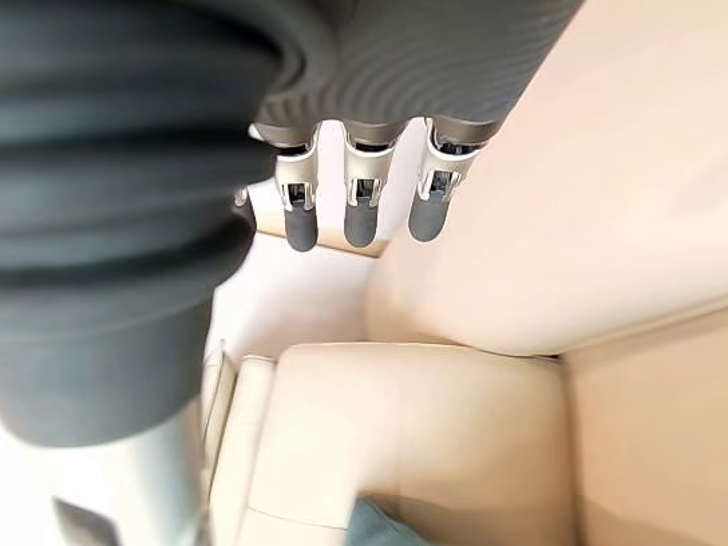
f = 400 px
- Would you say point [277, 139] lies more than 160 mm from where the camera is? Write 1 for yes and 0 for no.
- 0
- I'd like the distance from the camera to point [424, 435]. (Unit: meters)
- Maybe 0.613 m.
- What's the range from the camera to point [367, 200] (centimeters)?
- 18.2 cm from the camera.
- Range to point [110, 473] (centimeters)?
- About 6.0 cm.
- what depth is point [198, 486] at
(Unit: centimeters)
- Depth: 7.5 cm.
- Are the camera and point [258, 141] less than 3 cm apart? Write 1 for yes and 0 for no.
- 0
